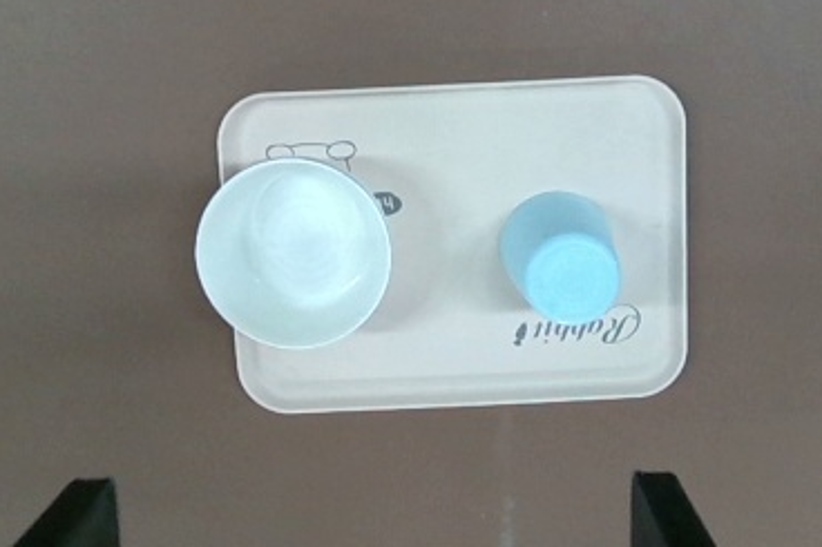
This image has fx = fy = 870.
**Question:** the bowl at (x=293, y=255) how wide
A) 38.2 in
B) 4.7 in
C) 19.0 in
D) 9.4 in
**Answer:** B

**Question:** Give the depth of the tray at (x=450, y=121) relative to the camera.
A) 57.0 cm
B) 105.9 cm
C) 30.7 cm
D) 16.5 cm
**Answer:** A

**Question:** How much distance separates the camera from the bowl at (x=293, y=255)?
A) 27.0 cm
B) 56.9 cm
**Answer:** B

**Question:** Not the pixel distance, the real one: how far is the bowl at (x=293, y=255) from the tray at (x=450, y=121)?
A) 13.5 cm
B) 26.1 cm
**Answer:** A

